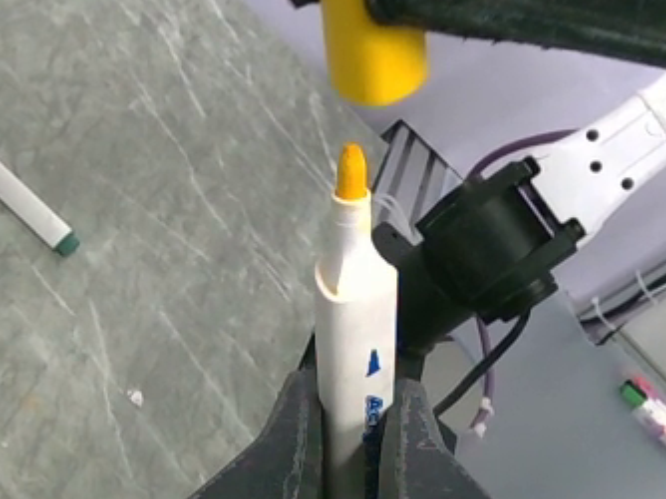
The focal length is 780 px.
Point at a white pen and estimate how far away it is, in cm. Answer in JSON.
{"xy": [355, 282], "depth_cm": 11.0}
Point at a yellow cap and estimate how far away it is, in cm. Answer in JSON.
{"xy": [351, 172], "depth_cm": 10.5}
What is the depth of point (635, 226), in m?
0.812
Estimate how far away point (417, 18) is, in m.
0.086
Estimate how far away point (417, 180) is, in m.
0.740
